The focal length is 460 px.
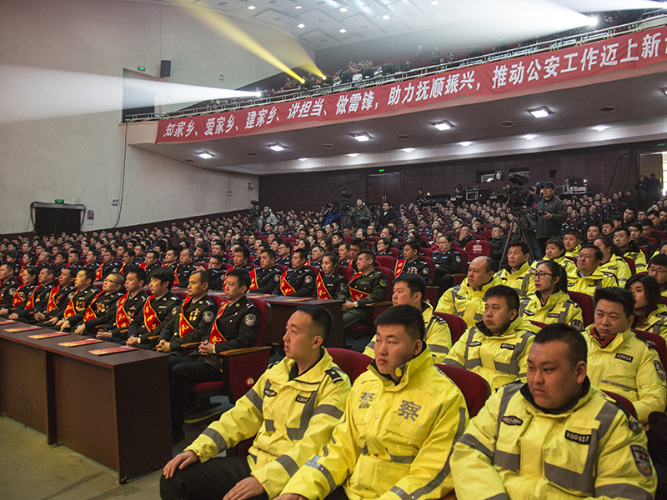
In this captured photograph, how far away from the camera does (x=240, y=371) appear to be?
2543 mm

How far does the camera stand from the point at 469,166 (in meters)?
12.6

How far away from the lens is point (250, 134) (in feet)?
33.5

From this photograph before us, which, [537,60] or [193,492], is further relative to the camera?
[537,60]

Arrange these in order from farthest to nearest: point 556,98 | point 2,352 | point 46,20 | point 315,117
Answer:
point 46,20 → point 315,117 → point 556,98 → point 2,352

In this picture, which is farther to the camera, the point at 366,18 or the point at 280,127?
the point at 366,18

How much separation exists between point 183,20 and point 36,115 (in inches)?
200

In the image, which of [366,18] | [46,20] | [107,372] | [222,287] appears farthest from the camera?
[366,18]

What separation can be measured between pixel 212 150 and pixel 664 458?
11835mm

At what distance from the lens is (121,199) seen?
40.8ft

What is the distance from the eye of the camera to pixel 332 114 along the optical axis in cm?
903

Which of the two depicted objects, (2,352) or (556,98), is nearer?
(2,352)

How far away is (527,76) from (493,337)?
244 inches

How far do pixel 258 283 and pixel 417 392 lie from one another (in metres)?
3.79

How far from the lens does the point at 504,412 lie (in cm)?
130

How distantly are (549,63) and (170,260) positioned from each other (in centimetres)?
598

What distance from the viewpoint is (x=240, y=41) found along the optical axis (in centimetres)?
1482

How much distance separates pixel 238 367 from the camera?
2.54 metres

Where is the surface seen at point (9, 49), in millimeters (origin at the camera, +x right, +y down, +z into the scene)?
(-7302, -4520, 10453)

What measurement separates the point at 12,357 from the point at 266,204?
13496mm

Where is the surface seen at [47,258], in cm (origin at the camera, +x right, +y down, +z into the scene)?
(-413, 13, 670)

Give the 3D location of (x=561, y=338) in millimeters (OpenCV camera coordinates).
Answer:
(599, 233, 1218)

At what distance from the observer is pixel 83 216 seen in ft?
38.4
